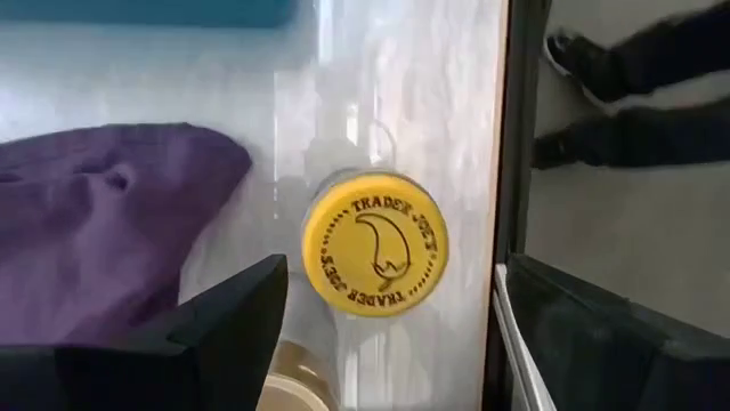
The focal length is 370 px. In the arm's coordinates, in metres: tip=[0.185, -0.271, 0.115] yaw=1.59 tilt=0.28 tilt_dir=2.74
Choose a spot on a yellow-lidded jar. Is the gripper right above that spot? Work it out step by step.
Yellow-lidded jar: pixel (373, 235)
Going straight down, the gripper lands at: (395, 265)
Offset right in the image ≈ -0.007 m
Offset up in the image ≈ 0.010 m
Image right, in the arm's axes = (cos(yaw), sin(yaw)) = (cos(1.59), sin(1.59)) = (-0.019, 1.000)
Image up, in the arm's axes = (-sin(yaw), cos(yaw)) = (-1.000, -0.019)
Move = offset right × image right + offset up × image up = -0.007 × (-0.019, 1.000) + 0.010 × (-1.000, -0.019) = (-0.010, -0.007) m
Goal = tip + move = (0.185, -0.271) + (-0.010, -0.007) = (0.175, -0.278) m
Length of the move = √((-0.010)² + (-0.007)²) = 0.012 m
Lined up (within 0.02 m)? 0.012 < 0.02, so yes
